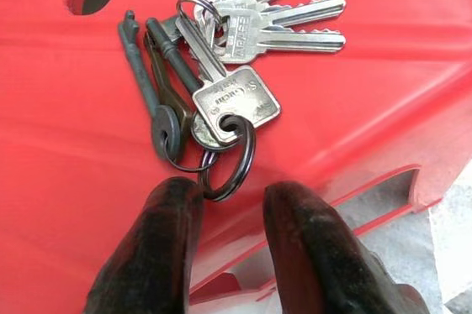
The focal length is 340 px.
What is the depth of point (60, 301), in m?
0.141
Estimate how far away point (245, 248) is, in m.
0.131
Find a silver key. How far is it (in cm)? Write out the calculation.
Pixel: (249, 39)
Opposite edges: (227, 36), (343, 36)
Size in pixels = 343 - 227 = 116 px
True size ≈ 3.9 cm
Distance from the camera = focal length × true size / size in pixels = 340 × 3.9 / 116 = 11.4 cm
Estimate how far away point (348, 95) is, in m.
0.108
